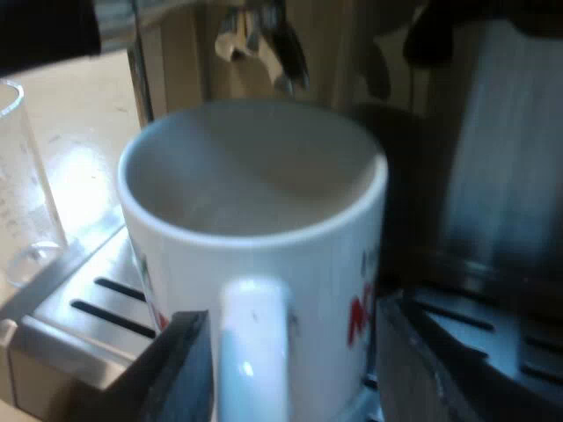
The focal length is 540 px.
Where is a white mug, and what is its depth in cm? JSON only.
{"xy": [252, 198], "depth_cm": 20.9}
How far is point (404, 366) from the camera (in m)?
0.100
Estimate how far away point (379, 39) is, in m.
0.212
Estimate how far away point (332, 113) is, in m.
0.186
